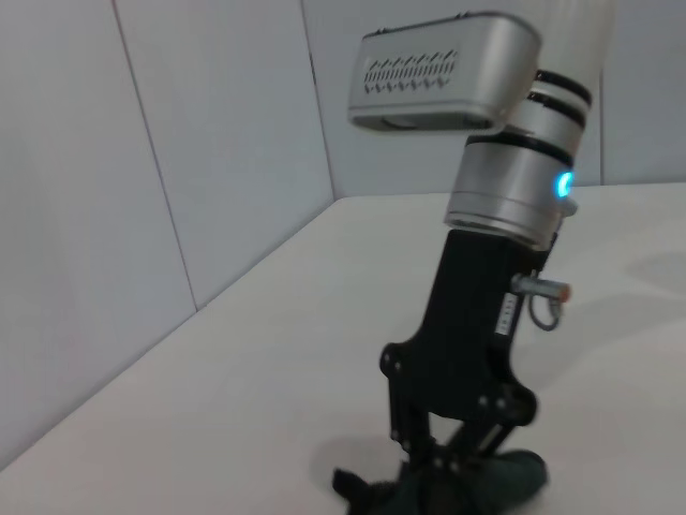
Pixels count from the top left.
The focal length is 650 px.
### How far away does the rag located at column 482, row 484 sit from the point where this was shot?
33.3 centimetres

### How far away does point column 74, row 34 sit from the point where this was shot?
54.8 centimetres

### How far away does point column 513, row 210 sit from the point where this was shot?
31.8 centimetres

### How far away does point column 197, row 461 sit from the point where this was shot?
46.7 centimetres

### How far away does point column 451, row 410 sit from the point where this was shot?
32.4 centimetres

